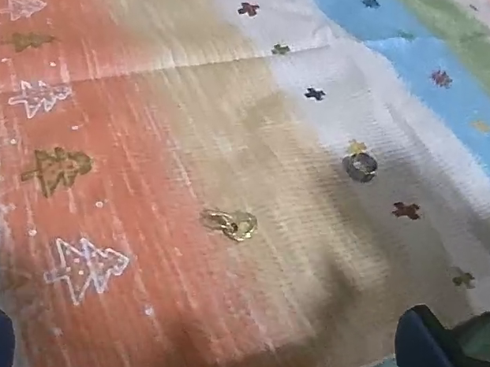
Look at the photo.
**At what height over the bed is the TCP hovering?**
0.09 m.

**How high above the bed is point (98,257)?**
0.00 m.

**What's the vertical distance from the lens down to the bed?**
0.21 m.

